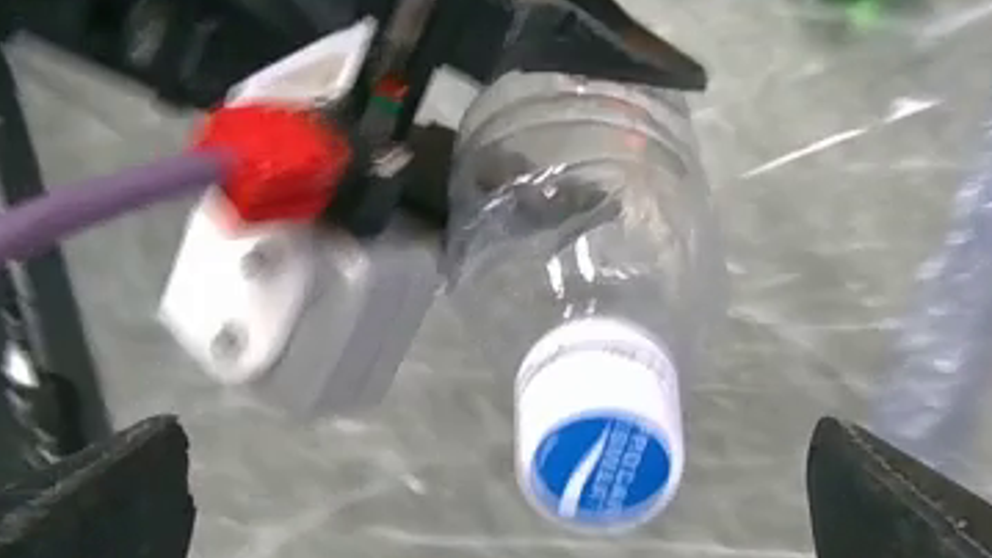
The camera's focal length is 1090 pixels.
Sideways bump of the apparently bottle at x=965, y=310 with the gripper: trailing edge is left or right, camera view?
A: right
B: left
B
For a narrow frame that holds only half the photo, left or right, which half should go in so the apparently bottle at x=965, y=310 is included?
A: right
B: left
A
